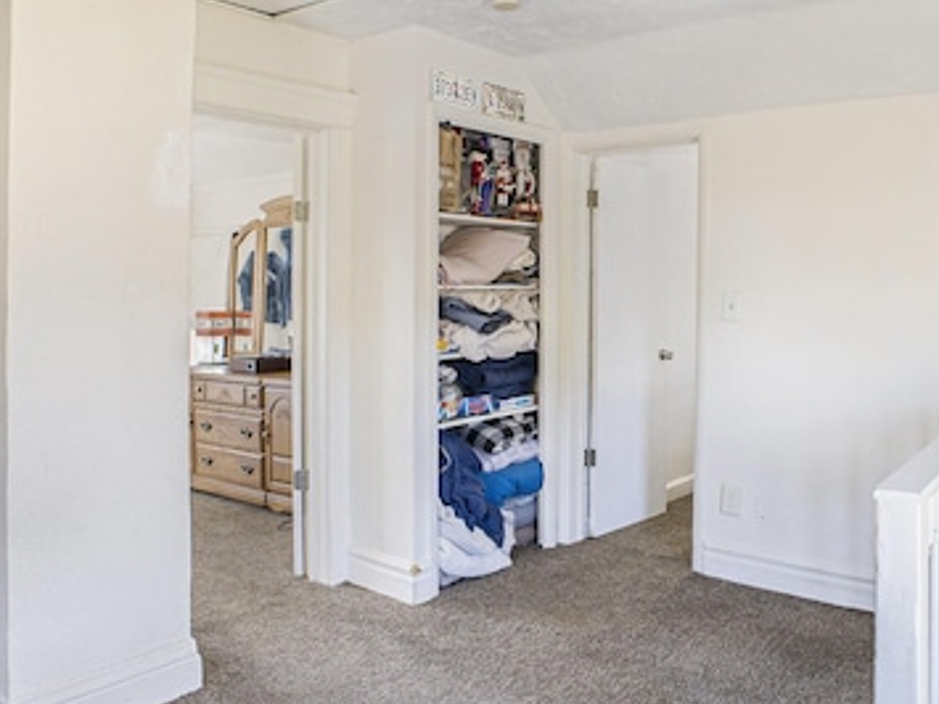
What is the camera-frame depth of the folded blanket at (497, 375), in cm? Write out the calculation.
Edges: (445, 364), (537, 354)
True size across the line of sight ≈ 40.5 cm
Apparent size = √((537 − 445)² + (364 − 354)²) = 93 px
Focal length ≈ 880 px
Distance from the camera = focal length × true size / apparent size = 880 × 40.5 / 93 = 383.2 cm
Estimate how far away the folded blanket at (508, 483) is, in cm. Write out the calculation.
Edges: (483, 490), (544, 472)
True size across the line of sight ≈ 27.1 cm
Apparent size = √((544 − 483)² + (490 − 472)²) = 64 px
Distance from the camera = focal length × true size / apparent size = 880 × 27.1 / 64 = 372.6 cm
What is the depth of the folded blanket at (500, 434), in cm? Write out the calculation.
Edges: (465, 439), (537, 424)
True size across the line of sight ≈ 31.6 cm
Apparent size = √((537 − 465)² + (439 − 424)²) = 74 px
Distance from the camera = focal length × true size / apparent size = 880 × 31.6 / 74 = 375.8 cm
